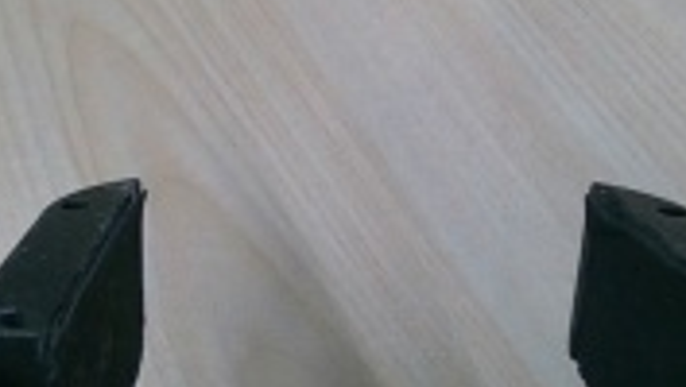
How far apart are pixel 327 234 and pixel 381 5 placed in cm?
5.1

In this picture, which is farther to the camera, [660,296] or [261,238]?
[261,238]

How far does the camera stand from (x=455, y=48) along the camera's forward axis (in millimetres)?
164

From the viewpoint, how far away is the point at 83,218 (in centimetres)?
8.7

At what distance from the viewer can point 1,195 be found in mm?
156

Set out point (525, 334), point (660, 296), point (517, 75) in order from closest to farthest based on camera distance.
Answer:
point (660, 296)
point (525, 334)
point (517, 75)

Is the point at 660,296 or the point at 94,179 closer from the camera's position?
the point at 660,296

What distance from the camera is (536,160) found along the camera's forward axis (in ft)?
0.500

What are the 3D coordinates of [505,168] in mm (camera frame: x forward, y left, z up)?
(152, -29, 5)

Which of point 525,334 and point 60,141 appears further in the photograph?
point 60,141

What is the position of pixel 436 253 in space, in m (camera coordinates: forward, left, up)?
(0.146, -0.016, -0.010)

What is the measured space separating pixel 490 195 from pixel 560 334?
2.7 cm

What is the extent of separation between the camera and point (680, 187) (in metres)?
0.149

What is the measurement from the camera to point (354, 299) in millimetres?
143

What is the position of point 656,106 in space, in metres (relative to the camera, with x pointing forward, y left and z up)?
(0.156, -0.056, 0.016)

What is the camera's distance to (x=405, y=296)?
0.143 metres

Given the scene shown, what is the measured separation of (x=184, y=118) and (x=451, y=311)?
0.205ft

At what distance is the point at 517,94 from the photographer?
159 millimetres

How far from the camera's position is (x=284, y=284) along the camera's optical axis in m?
0.145

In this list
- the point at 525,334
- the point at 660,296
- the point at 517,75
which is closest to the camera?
the point at 660,296

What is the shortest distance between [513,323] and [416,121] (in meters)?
0.041

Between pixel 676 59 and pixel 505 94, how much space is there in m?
0.032
